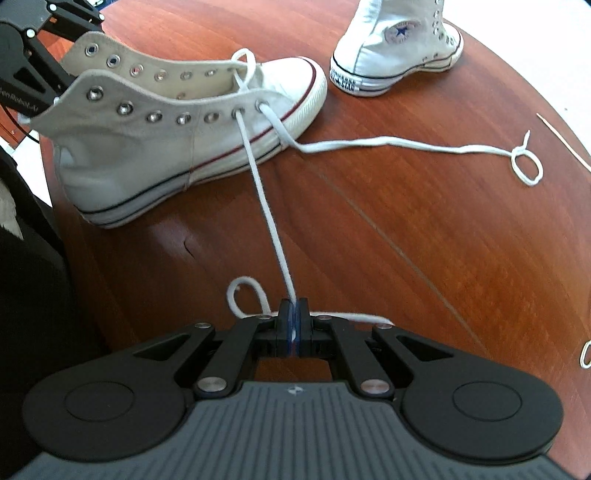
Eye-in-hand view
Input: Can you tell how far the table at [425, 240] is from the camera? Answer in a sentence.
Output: The depth is 20.0 cm.
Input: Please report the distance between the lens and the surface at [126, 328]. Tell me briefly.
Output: 17.5 cm, roughly.
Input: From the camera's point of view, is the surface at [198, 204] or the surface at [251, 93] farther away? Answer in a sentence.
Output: The surface at [198, 204] is more distant.
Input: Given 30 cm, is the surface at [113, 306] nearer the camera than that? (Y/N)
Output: Y
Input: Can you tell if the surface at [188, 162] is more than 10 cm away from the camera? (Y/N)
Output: Y
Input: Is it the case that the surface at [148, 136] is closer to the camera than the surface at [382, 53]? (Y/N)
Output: Y
